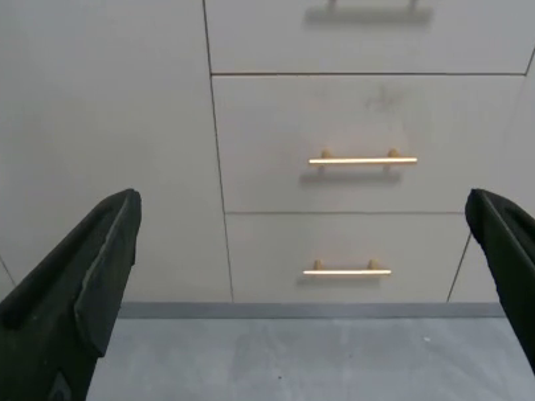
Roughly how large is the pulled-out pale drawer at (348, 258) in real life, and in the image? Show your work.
True span ≈ 38.8 cm
Edge pixels: (231, 258), (460, 258)
Apparent span = 460 − 231 = 229 px
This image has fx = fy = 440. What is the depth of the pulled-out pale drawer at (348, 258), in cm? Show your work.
Depth = focal length × true span ÷ apparent span = 440 × 38.8 ÷ 229 = 74.6 cm
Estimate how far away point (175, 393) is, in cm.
79.5
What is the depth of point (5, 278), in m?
0.815
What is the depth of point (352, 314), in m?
0.907
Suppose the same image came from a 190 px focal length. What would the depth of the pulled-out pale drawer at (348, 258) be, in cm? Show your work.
Depth = focal length × true span ÷ apparent span = 190 × 38.8 ÷ 229 = 32.2 cm
